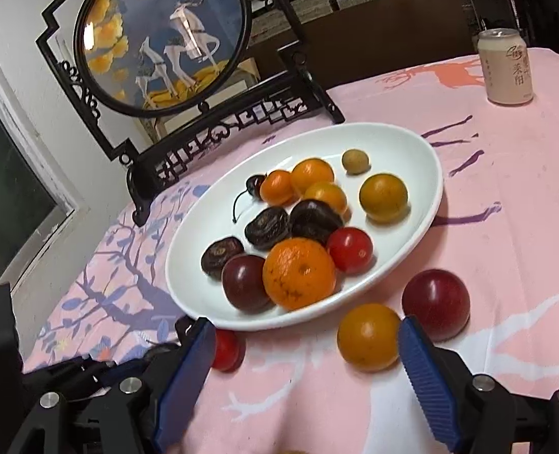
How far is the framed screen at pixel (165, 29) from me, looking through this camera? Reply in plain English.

In camera coordinates, the framed screen at pixel (165, 29) has a depth of 0.406m.

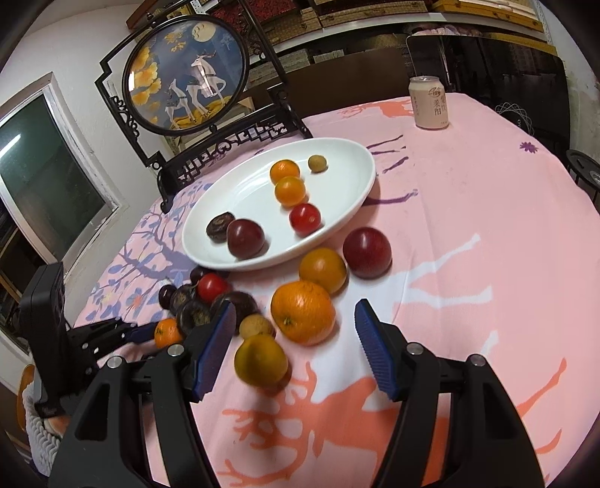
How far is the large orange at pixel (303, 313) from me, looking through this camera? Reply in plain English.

In camera coordinates, the large orange at pixel (303, 313) has a depth of 0.133m.

